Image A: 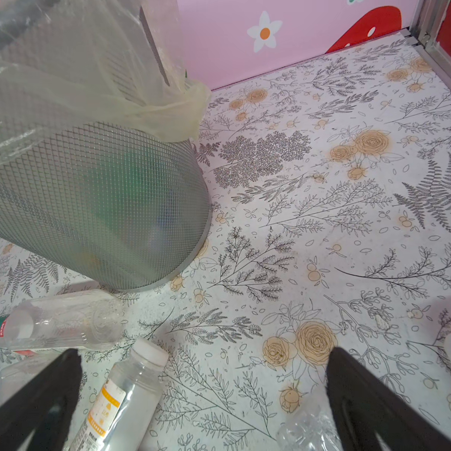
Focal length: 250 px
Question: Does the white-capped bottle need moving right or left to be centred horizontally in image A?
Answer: Right

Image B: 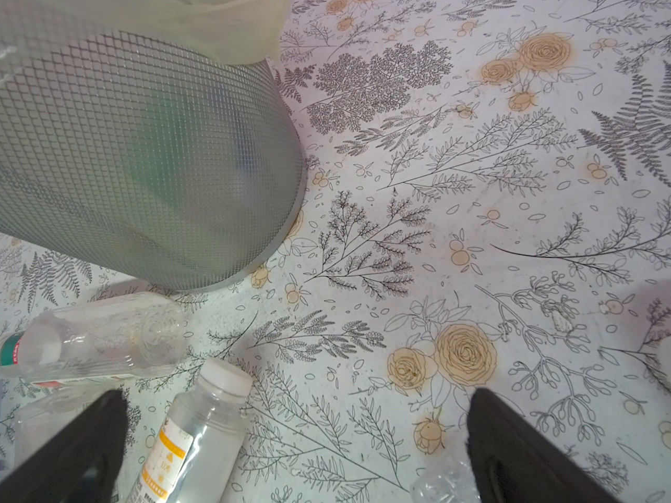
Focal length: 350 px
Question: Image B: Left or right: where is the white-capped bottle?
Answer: Left

